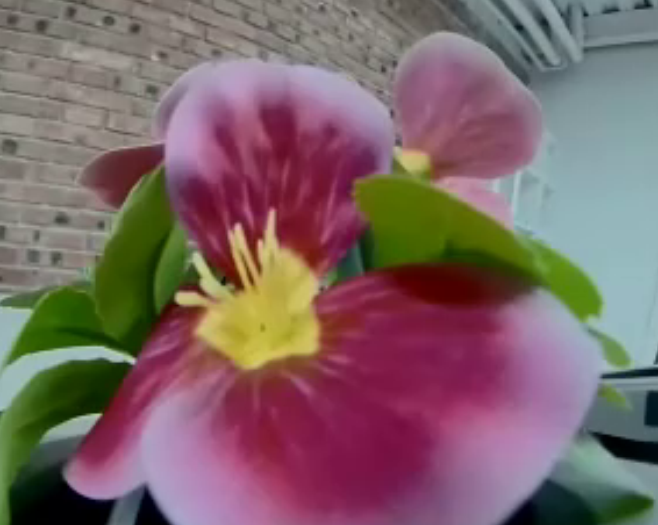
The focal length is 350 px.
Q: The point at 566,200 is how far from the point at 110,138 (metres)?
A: 2.557 metres
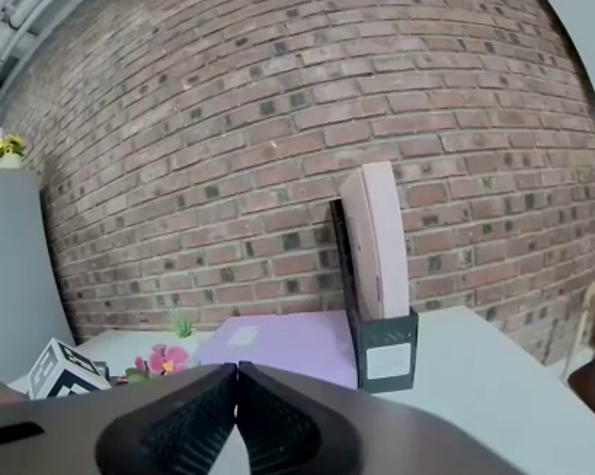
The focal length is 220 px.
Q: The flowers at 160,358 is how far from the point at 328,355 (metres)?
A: 0.274 metres
